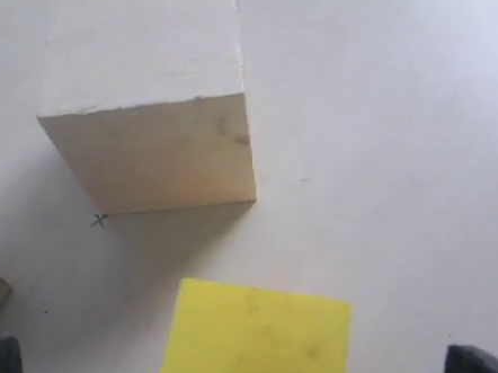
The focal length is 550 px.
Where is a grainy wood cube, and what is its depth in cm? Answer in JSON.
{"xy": [142, 112], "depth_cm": 21.2}
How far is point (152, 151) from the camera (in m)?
0.234
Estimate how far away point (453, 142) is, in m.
0.280
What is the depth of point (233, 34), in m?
0.217
